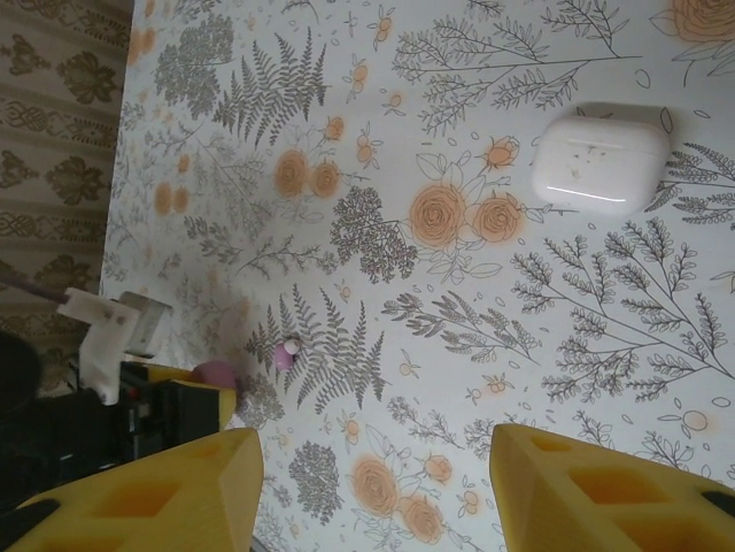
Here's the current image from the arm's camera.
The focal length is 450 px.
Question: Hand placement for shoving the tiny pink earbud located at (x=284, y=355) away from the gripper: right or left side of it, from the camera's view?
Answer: right

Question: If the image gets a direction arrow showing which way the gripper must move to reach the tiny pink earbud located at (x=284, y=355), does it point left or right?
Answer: left

